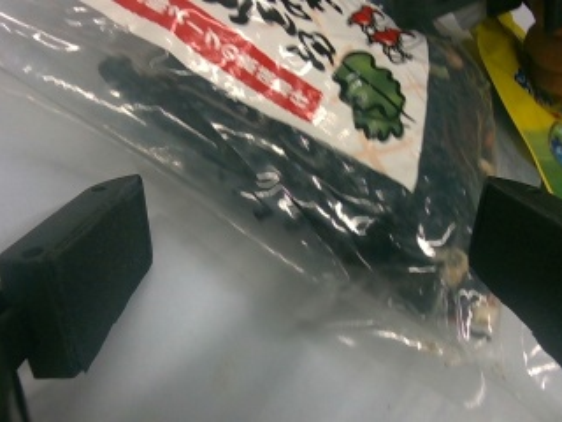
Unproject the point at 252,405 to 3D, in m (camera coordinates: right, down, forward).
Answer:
(-0.007, 0.048, 0.095)

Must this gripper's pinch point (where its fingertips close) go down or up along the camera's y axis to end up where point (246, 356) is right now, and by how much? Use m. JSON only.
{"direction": "down", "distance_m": 0.042}

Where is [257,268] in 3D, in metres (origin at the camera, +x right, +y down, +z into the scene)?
(-0.007, 0.017, 0.112)

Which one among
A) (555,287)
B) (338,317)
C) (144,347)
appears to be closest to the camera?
(555,287)

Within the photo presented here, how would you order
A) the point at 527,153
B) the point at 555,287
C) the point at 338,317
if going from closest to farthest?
1. the point at 555,287
2. the point at 338,317
3. the point at 527,153

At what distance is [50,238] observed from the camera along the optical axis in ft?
0.206

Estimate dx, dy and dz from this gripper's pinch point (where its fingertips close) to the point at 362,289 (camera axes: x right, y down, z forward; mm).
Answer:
(20, 30, 16)

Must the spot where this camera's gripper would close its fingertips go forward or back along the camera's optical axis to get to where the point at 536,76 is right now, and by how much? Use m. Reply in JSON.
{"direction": "forward", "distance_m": 0.108}

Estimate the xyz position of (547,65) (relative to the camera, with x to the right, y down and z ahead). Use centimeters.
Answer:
(14.9, -8.1, 20.9)

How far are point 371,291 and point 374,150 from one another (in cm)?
4.7

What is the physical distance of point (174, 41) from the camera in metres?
0.094

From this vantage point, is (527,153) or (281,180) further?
(527,153)

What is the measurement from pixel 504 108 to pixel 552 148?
0.106 ft

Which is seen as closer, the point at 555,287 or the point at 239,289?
the point at 555,287

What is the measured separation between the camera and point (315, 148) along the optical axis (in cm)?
9.7

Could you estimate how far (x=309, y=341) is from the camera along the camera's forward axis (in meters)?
0.109

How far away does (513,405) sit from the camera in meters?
0.134

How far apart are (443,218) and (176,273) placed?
0.244ft

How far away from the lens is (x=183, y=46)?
0.308 ft

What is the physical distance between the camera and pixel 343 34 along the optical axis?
0.407ft

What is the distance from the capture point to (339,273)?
0.395 feet

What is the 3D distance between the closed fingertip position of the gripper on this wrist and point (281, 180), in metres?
0.015

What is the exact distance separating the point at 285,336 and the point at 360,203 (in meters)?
0.043

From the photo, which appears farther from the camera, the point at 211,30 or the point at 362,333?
the point at 362,333

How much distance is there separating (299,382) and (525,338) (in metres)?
0.107

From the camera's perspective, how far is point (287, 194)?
0.094 metres

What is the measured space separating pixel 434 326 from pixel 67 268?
0.374 ft
